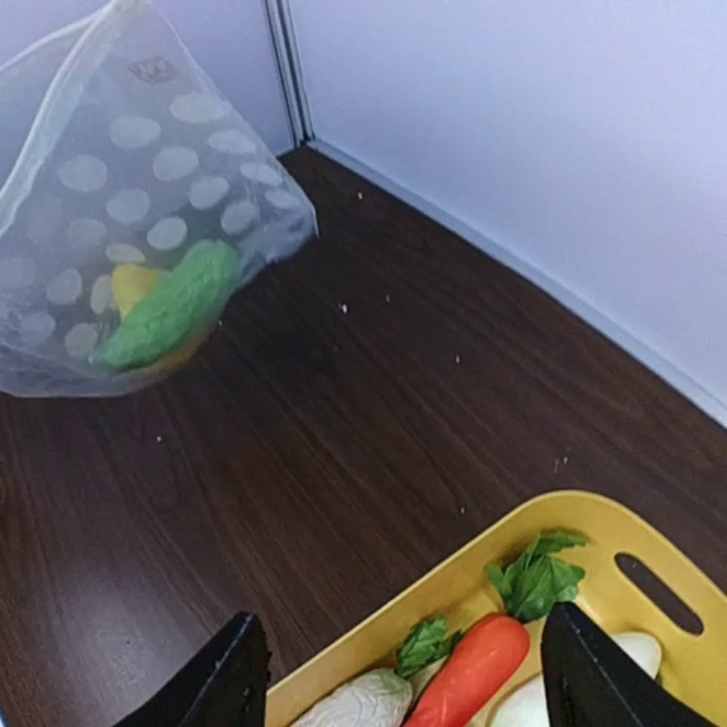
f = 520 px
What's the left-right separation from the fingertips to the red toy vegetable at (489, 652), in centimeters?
6.0 right
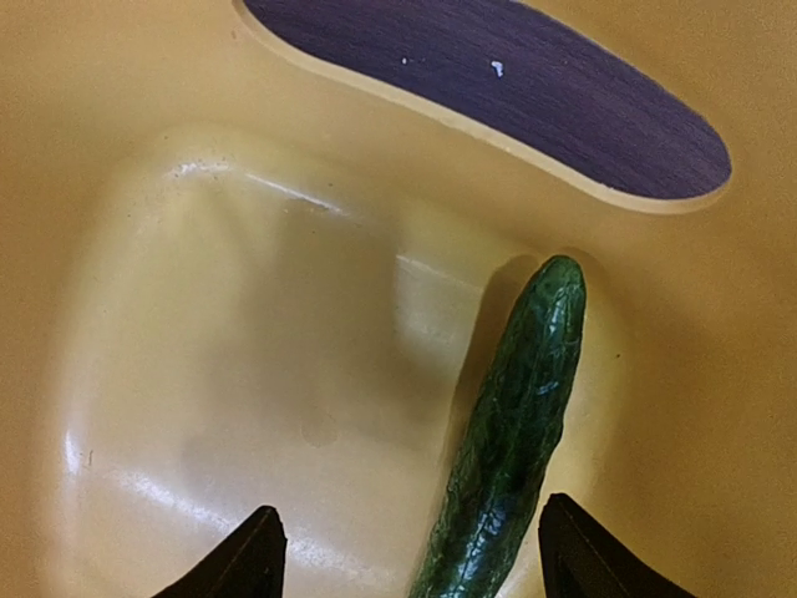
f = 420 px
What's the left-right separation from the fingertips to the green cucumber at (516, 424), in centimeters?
2.6 right
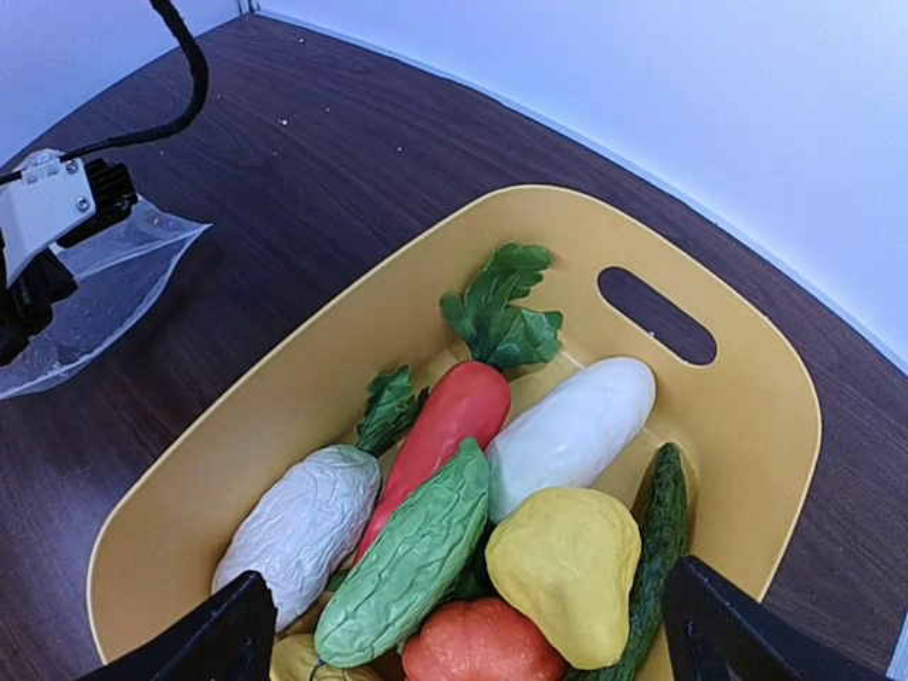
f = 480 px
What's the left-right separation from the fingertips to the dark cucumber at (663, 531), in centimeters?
10.3 right
